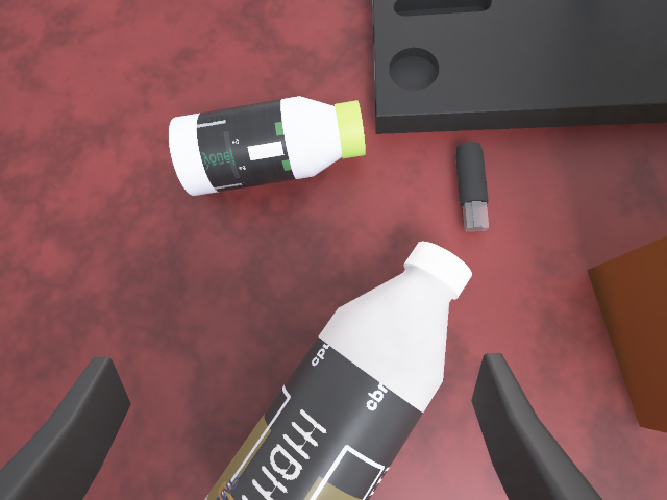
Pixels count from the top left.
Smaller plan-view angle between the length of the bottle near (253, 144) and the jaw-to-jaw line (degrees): 7
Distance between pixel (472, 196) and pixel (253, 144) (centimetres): 12.0
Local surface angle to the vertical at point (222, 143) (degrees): 70
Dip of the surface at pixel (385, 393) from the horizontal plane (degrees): 18
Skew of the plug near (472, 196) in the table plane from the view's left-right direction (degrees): 90
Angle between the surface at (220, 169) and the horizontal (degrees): 55
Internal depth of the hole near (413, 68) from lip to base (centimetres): 0.7
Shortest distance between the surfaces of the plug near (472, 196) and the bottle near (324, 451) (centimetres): 2.8
